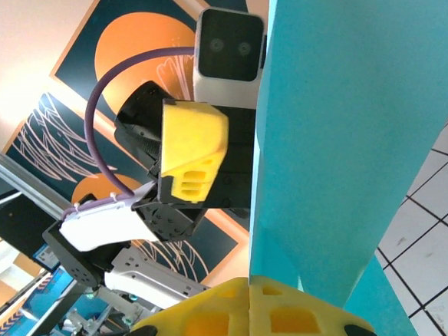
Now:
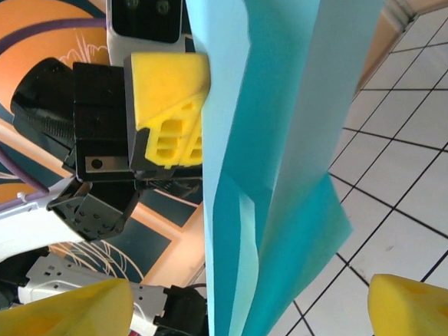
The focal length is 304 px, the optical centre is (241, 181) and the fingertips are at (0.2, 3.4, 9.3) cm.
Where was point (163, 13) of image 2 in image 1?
[244, 54]
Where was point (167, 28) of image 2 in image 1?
[248, 66]
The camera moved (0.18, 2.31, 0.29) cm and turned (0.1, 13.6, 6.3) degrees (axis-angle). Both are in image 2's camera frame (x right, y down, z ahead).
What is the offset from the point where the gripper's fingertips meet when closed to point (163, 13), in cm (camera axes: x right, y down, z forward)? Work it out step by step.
Same point in image 1: (244, 54)
Lens distortion: small
Without the rotation = (244, 54) rotated by (-0.1, -13.6, -6.3) degrees = (156, 55)
Parallax in y = 55 − 13 = 42 px
Pixels from centre = 55 − 181 = -126 px
Depth = (focal length × move down − pixels from centre × move ahead) ÷ parallax = (304 × 2.31 − (-126) × 0.29) ÷ 42 = (702.24 − (-36.54)) ÷ 42 = 738.78 ÷ 42 = 17.6 cm
Right of the camera = (x − centre x) × depth ÷ focal length = (163 − 241) × 17.6 ÷ 304 = -4.5 cm
Down from the camera = (y − centre y) × depth ÷ focal length = (13 − 181) × 17.6 ÷ 304 = -9.7 cm
From the fingertips = (right, down, depth) − fingertips = (-4.5, -9.7, 17.6) − (0.2, 3.4, 9.3) = (-4.7, -13.1, 8.3) cm
Is that point where the fingertips would close? no
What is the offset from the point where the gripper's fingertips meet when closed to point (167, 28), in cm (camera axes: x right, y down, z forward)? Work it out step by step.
Same point in image 1: (248, 66)
Lens distortion: small
Without the rotation = (248, 66) rotated by (-0.1, -13.6, -6.3) degrees = (162, 67)
Parallax in y = 67 − 28 = 39 px
Pixels from centre = 67 − 181 = -114 px
Depth = (focal length × move down − pixels from centre × move ahead) ÷ parallax = (304 × 2.31 − (-114) × 0.29) ÷ 39 = (702.24 − (-33.06)) ÷ 39 = 735.3 ÷ 39 = 18.9 cm
Right of the camera = (x − centre x) × depth ÷ focal length = (167 − 241) × 18.9 ÷ 304 = -4.6 cm
Down from the camera = (y − centre y) × depth ÷ focal length = (28 − 181) × 18.9 ÷ 304 = -9.5 cm
From the fingertips = (right, down, depth) − fingertips = (-4.6, -9.5, 18.9) − (0.2, 3.4, 9.3) = (-4.8, -12.9, 9.6) cm
Is that point where the fingertips would close? no
